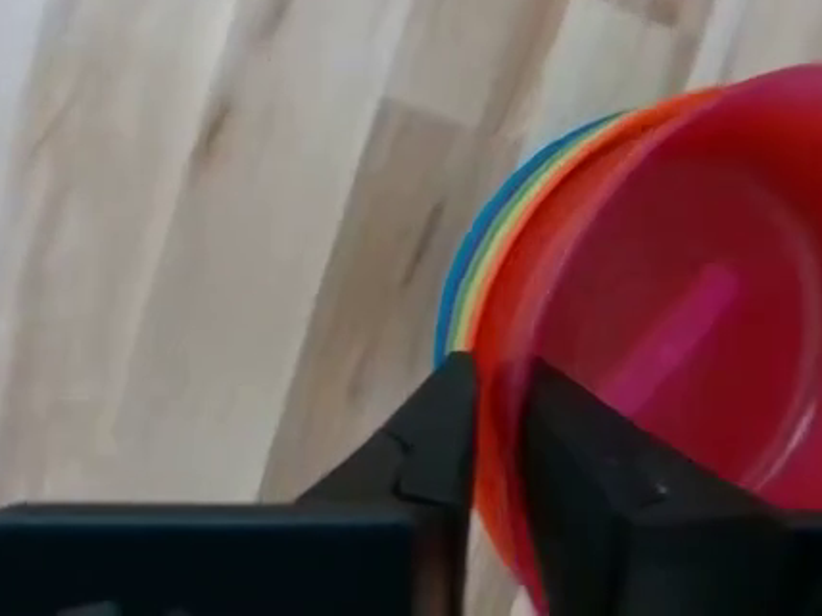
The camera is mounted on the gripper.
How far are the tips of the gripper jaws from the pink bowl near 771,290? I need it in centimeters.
Approximately 8.0 cm.
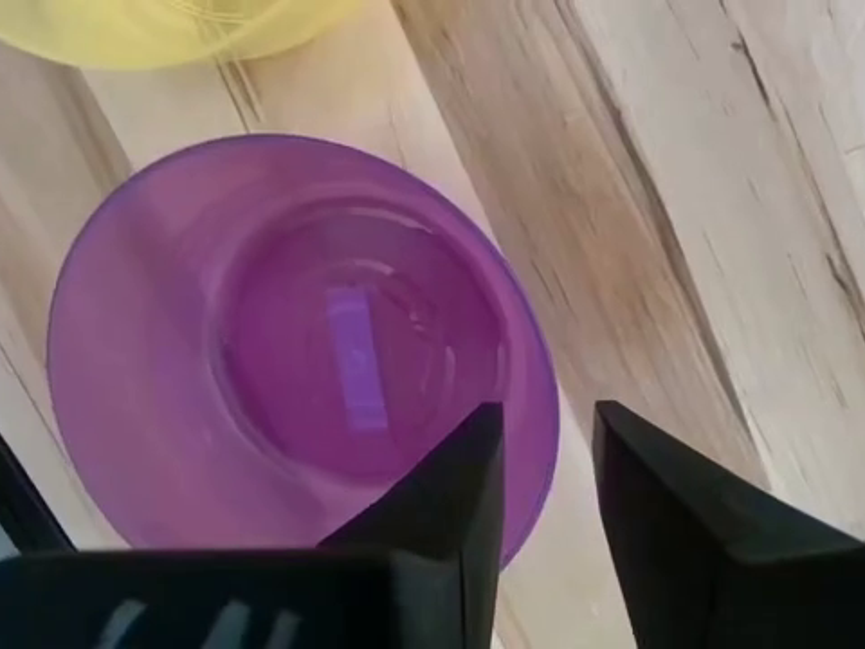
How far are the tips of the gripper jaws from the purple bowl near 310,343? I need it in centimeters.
Approximately 9.3 cm.
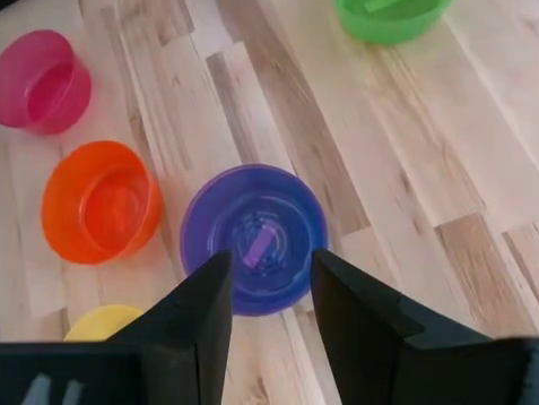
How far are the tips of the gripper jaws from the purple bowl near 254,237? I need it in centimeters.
Approximately 22.3 cm.
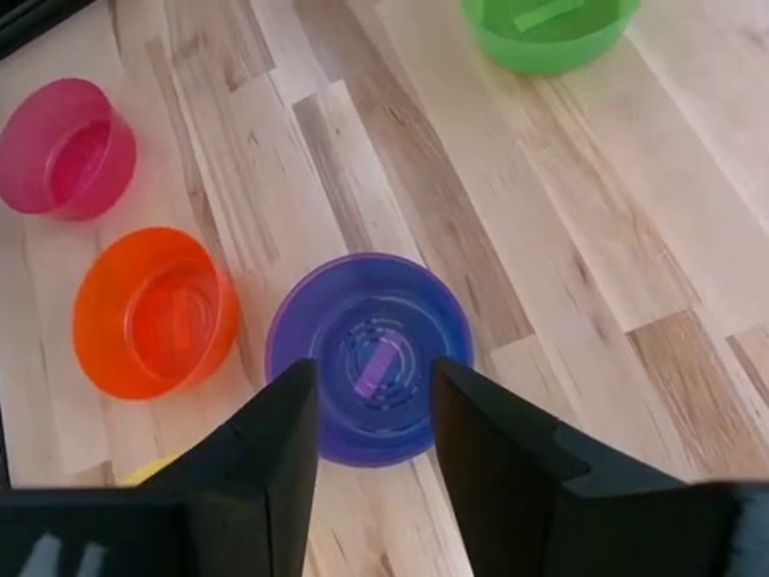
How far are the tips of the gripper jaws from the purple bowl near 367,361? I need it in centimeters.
Approximately 22.6 cm.
